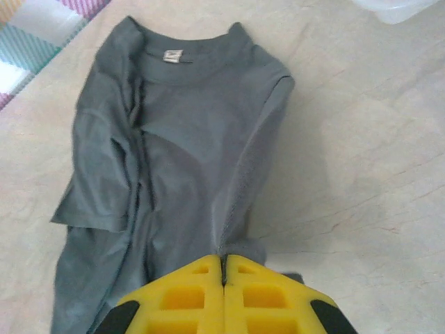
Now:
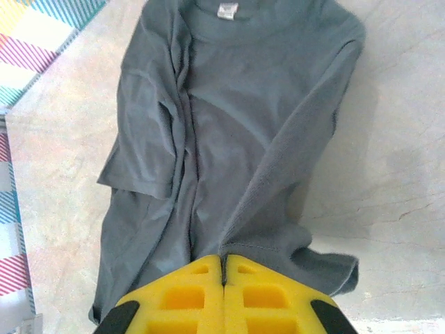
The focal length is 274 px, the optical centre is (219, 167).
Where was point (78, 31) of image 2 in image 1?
[34, 75]
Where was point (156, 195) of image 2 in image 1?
[112, 229]
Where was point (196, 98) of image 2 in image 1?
[148, 133]
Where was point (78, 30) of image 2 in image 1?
[34, 74]
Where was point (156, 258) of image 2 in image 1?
[113, 295]
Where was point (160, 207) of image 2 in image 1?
[116, 240]
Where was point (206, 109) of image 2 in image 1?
[157, 143]
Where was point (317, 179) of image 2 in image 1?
[260, 200]
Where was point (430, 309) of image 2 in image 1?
[365, 310]
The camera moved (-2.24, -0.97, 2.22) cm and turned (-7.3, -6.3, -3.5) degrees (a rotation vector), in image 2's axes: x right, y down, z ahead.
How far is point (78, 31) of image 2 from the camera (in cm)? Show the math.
In image 1: (34, 75)
Lens distortion: small
With the camera's turn undone = (34, 75) rotated by (7.3, 6.3, 3.5) degrees = (73, 31)
Shift in x = 73 - 78 = -5 px, too small to triangulate
Depth by eye: about 54.7 cm
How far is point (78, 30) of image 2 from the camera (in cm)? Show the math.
In image 1: (34, 74)
Lens distortion: small
With the camera's turn undone = (34, 74) rotated by (7.3, 6.3, 3.5) degrees = (73, 30)
Shift in x = 73 - 78 = -5 px, too small to triangulate
Depth by eye: about 54.6 cm
